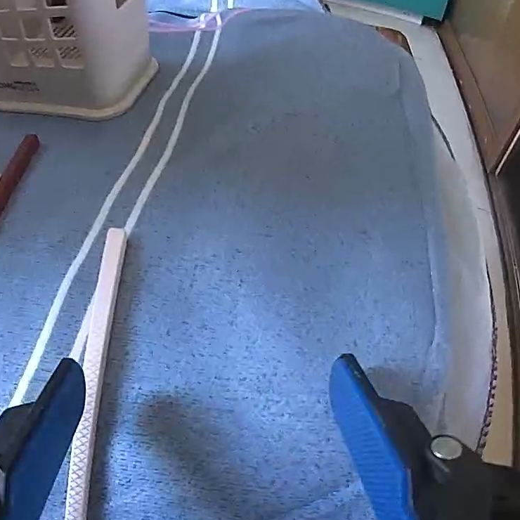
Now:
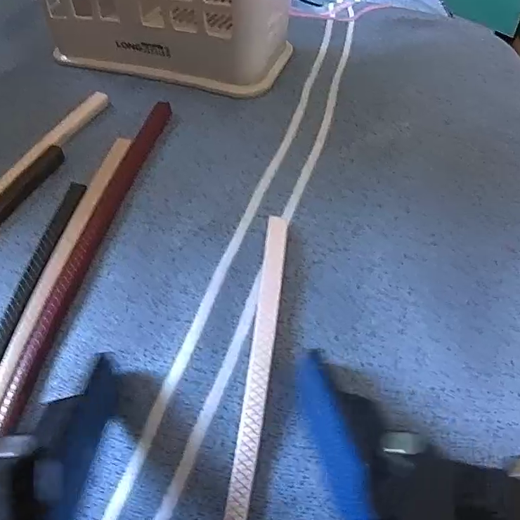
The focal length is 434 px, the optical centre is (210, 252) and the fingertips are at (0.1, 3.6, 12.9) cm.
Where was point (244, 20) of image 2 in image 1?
[92, 50]
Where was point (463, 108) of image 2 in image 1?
[318, 100]
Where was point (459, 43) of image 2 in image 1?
[319, 36]
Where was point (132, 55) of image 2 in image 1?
[10, 94]
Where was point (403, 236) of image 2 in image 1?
[237, 231]
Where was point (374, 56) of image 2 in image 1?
[232, 61]
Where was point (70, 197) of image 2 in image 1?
out of view
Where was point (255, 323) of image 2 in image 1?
[90, 325]
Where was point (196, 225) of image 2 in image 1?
[49, 243]
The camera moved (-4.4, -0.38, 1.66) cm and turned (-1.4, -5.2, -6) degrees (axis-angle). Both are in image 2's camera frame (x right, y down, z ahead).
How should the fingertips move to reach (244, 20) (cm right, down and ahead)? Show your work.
Same point in image 1: (92, 50)
Lens distortion: too large to triangulate
Depth by eye ≈ 16.9 cm
Right of the camera ≈ 1.5 cm
Down from the camera ≈ -10.1 cm
From the fingertips = (right, down, depth) − fingertips = (1.5, -10.1, 16.9) − (0.1, 3.6, 12.9) = (1.4, -13.7, 4.0) cm
Between the fingers? no
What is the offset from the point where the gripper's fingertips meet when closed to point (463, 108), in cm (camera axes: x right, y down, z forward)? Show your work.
Same point in image 1: (318, 100)
Lens distortion: too large to triangulate
Depth by eye ≈ 17.5 cm
Right of the camera ≈ 12.2 cm
Down from the camera ≈ -7.0 cm
From the fingertips = (right, down, depth) − fingertips = (12.2, -7.0, 17.5) − (0.1, 3.6, 12.9) = (12.1, -10.6, 4.6) cm
Between the fingers? no
